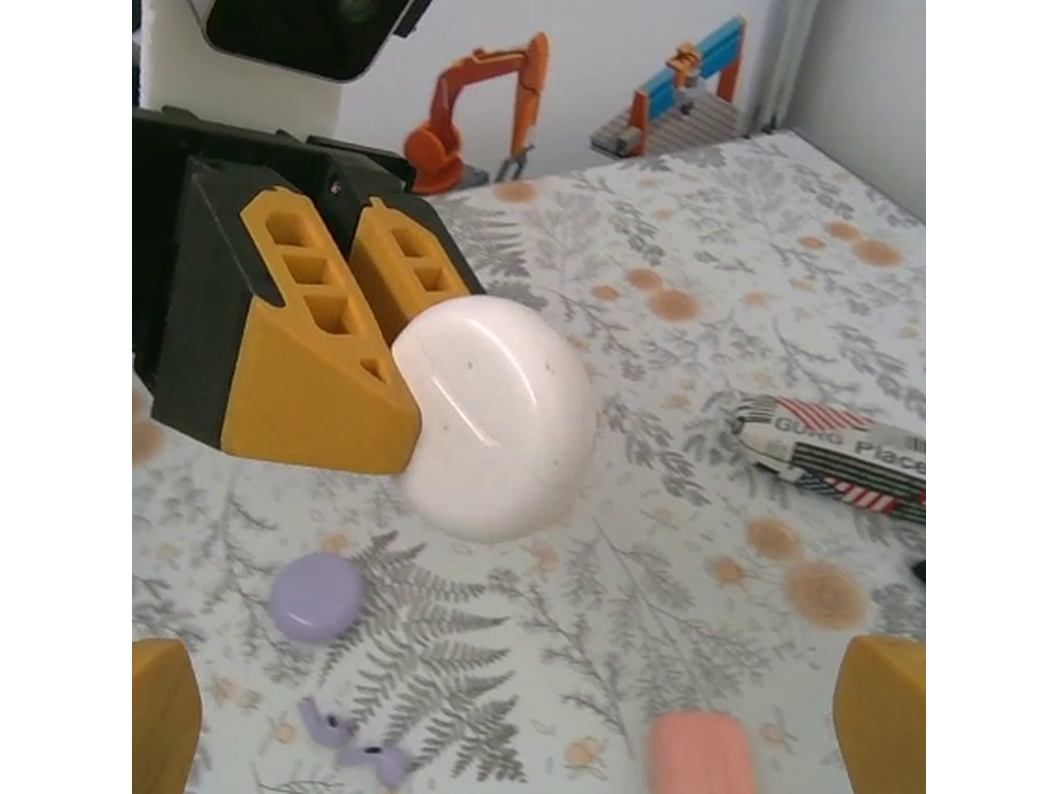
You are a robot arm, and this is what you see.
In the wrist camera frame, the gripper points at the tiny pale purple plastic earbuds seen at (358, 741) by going down.
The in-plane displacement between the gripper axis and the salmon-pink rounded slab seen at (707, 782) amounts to 8.4 centimeters to the right and 21.3 centimeters down.
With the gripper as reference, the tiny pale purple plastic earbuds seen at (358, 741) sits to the left.
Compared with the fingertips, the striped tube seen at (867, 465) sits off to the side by 20.6 centimeters to the right.
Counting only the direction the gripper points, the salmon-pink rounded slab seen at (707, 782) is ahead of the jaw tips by 14.3 centimeters.
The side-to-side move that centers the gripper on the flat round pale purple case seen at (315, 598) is 10.6 centimeters to the left.
